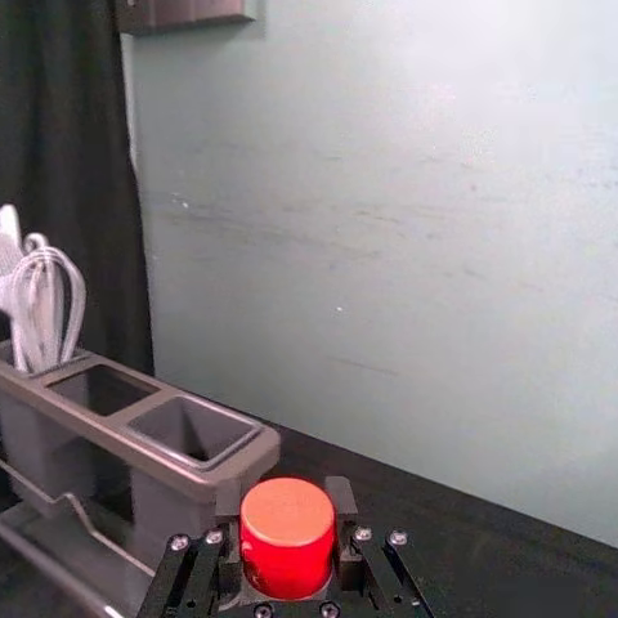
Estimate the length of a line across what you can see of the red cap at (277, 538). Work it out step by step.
Actual size ≈ 2.4 cm
Edges: (241, 538), (334, 538)
Apparent size = 334 - 241 = 93 px
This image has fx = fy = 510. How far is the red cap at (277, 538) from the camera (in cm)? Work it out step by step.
Depth = focal length × actual size / apparent size = 510 × 2.4 / 93 = 13.2 cm
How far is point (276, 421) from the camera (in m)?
0.979
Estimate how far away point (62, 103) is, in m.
0.876
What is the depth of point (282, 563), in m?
0.127
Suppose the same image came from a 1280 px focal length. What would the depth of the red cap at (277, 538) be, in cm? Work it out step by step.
Depth = focal length × actual size / apparent size = 1280 × 2.4 / 93 = 33.0 cm
